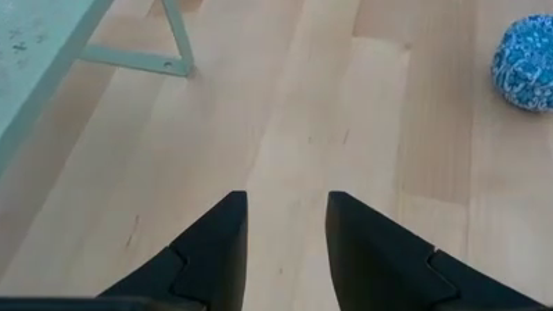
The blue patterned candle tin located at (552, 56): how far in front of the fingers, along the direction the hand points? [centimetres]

19.7 centimeters

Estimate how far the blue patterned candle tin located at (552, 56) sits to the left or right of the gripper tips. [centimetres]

right by 19.3 centimeters

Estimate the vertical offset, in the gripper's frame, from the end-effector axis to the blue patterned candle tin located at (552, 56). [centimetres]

up by 0.2 centimeters

